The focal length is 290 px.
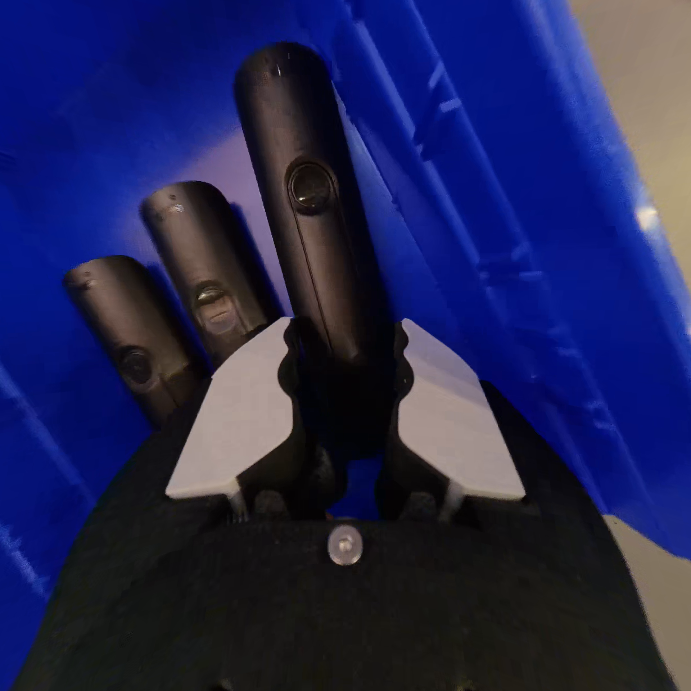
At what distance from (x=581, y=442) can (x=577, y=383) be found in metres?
0.029

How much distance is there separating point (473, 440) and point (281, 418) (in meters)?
0.049

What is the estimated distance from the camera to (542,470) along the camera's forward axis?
65 mm

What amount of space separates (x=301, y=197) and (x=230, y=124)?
0.068 m

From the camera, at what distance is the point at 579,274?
0.063 m

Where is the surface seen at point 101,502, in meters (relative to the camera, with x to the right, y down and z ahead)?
(-0.050, 0.032, 0.059)

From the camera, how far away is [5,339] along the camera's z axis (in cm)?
13.3

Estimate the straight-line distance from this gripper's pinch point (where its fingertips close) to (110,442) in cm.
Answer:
13.7

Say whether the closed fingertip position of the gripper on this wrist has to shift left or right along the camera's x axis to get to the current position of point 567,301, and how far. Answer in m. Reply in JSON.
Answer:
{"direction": "right", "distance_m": 0.053}

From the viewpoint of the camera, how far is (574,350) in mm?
76

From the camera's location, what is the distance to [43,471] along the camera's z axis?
4.91 inches

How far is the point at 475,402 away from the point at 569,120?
0.063 metres

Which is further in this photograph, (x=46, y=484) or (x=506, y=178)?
(x=46, y=484)

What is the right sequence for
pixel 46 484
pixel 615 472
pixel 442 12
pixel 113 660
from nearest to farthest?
pixel 113 660 → pixel 442 12 → pixel 615 472 → pixel 46 484

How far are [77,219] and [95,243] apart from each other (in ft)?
0.053

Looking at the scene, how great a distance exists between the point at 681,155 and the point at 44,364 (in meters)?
0.313

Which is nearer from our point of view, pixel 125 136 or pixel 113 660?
pixel 113 660

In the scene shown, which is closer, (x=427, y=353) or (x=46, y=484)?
(x=427, y=353)

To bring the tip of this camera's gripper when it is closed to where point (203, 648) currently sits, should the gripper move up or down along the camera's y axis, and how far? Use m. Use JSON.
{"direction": "down", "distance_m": 0.051}

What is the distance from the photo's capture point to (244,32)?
0.453ft

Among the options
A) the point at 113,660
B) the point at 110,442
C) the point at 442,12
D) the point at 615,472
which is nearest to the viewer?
the point at 113,660

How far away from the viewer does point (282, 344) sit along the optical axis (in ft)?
0.349

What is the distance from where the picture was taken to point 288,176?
4.71 inches

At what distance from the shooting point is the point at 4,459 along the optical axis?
11.6 centimetres

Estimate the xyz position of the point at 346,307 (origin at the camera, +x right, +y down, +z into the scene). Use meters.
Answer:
(0.000, -0.017, 0.127)

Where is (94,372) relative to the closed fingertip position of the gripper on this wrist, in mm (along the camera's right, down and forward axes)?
(-138, 25, 15)

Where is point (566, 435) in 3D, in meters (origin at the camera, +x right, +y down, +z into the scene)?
(0.078, 0.032, 0.102)
